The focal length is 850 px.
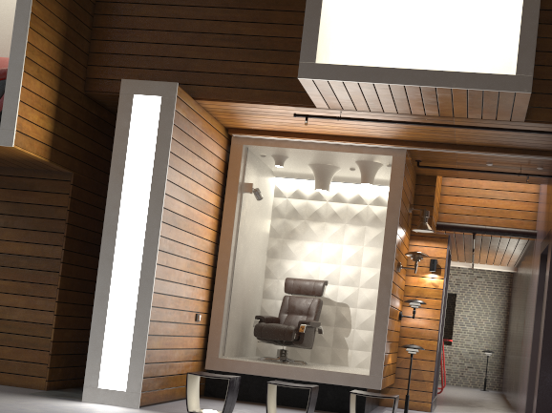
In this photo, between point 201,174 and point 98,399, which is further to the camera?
point 201,174

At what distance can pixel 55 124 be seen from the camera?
8473 millimetres

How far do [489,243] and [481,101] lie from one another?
19.2ft

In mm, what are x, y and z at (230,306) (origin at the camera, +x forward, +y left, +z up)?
(9831, 526, -1165)

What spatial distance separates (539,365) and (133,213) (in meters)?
4.61

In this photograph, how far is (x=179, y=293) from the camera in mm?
8658

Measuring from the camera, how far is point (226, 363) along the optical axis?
31.1 feet

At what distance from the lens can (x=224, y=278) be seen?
965cm

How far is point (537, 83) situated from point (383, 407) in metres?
4.68

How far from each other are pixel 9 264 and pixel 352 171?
4202mm

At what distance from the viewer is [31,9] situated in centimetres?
795

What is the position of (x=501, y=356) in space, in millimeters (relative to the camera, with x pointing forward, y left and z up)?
(17915, -4915, -3249)

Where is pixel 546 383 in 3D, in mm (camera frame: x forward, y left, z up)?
(8805, -2917, -1906)

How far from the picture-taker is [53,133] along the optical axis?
8.46 m

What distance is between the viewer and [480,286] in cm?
1826

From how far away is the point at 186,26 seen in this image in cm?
885

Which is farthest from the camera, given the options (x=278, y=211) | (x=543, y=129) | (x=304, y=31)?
(x=278, y=211)

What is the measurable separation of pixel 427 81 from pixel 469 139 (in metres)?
1.82

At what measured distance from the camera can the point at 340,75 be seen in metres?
7.43

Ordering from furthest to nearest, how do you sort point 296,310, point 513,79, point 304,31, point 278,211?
point 278,211 > point 296,310 > point 304,31 > point 513,79

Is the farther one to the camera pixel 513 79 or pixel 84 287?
pixel 84 287

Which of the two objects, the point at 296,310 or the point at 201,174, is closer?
the point at 201,174

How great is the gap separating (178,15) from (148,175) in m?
1.81
